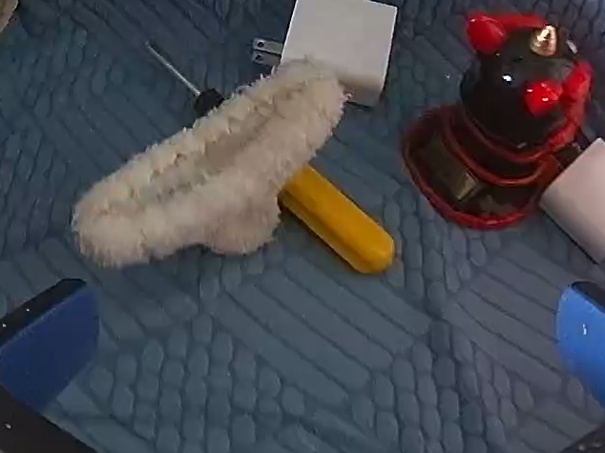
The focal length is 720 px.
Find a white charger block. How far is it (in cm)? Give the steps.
Position in the image: (339, 31)
Edge pixels: (287, 32), (388, 58)
Apparent size = √((388 - 287)² + (58 - 32)²) = 104 px
Real size ≈ 5.0 cm
Distance = focal length × real size / apparent size = 720 × 5.0 / 104 = 34.6 cm
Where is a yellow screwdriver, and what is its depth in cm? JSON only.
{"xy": [312, 199], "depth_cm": 30.2}
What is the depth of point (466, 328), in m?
0.29
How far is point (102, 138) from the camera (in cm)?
31.8
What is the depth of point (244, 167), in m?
0.27
